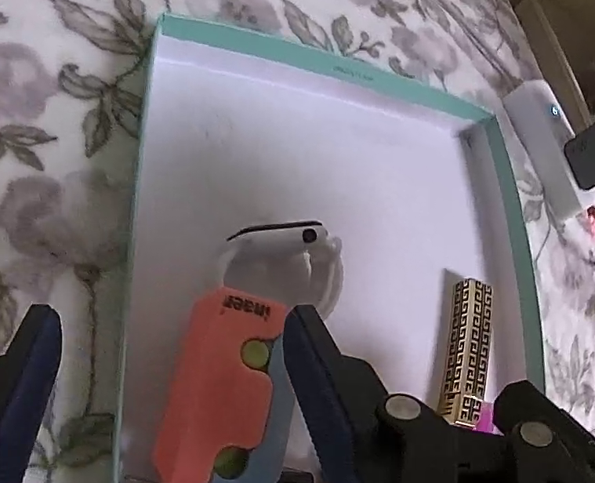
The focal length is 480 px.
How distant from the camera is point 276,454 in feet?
0.486

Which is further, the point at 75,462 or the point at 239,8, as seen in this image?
the point at 239,8

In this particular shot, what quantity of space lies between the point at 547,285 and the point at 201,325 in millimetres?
279

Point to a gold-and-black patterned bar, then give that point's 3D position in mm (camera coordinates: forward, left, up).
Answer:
[469, 352], at (243, -94, -59)

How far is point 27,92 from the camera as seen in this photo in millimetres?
190

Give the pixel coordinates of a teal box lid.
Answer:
(148,203)

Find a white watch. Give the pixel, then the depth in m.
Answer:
[281,258], 0.195 m

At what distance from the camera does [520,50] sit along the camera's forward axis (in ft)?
1.462

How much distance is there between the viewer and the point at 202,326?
15.7 cm

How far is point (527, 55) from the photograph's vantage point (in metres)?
0.452

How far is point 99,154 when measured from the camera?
0.653ft

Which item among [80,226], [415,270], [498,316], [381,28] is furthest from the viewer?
[381,28]

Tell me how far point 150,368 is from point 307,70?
0.174m

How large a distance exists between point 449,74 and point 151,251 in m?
0.275

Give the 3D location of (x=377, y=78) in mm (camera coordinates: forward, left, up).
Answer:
(267, -50, 92)

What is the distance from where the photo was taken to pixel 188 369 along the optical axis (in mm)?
149

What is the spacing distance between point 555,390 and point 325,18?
30.4cm

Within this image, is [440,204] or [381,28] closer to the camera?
[440,204]

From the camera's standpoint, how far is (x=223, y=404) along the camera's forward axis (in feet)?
0.478

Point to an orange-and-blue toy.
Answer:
(226, 391)

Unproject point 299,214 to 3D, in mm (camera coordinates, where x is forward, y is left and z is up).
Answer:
(237, -1, 13)
